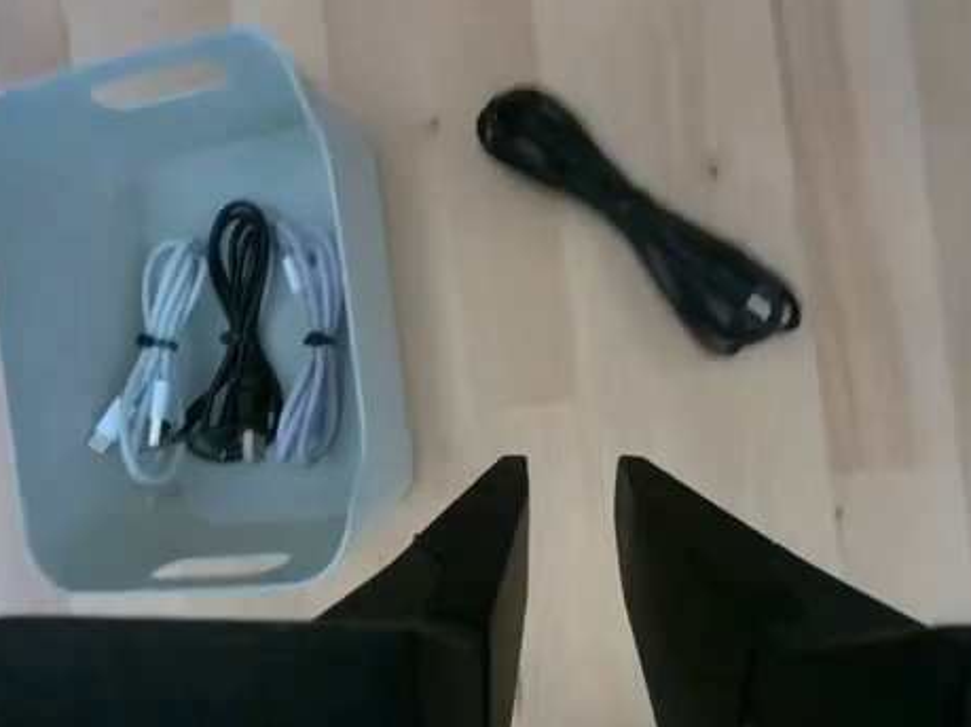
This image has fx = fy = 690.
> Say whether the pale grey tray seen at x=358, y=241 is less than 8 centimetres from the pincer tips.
no
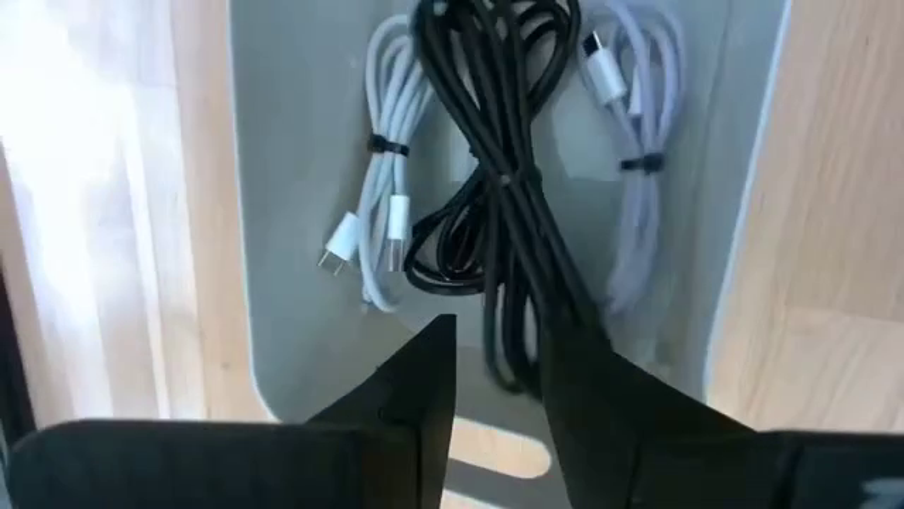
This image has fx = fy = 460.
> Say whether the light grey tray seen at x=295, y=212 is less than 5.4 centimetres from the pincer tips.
no
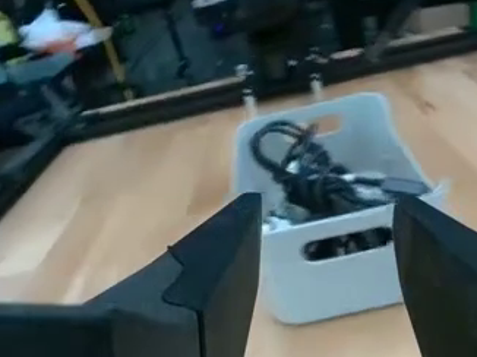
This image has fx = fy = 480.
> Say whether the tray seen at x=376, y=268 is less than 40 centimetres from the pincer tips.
yes
